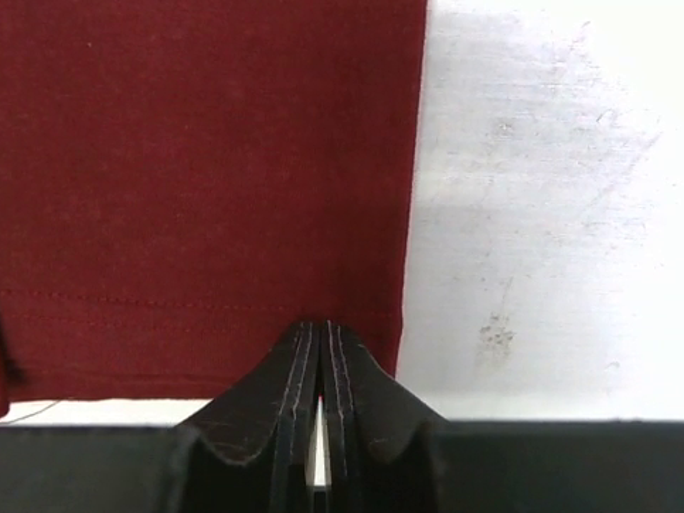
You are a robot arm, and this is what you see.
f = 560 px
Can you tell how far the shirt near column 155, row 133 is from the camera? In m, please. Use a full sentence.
Looking through the camera, the shirt near column 155, row 133 is about 0.133 metres away.
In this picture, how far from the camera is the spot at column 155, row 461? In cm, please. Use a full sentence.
The spot at column 155, row 461 is at a depth of 3.1 centimetres.
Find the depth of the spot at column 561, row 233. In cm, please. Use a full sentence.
The spot at column 561, row 233 lies at roughly 14.8 centimetres from the camera.
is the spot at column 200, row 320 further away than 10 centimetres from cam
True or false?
true
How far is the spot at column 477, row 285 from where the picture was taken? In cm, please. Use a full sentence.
The camera sees the spot at column 477, row 285 at a depth of 15.4 centimetres.
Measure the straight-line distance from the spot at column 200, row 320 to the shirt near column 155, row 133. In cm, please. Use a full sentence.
The straight-line distance between the spot at column 200, row 320 and the shirt near column 155, row 133 is 5.2 centimetres.
